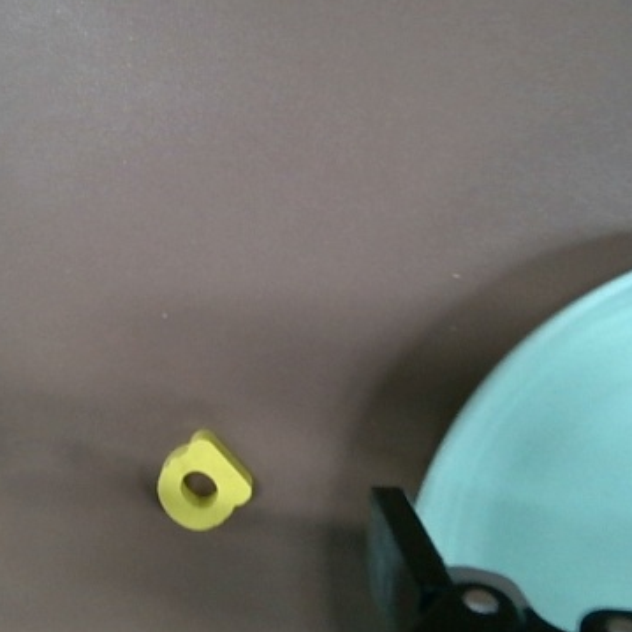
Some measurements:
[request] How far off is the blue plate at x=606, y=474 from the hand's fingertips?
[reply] 5.0 inches.
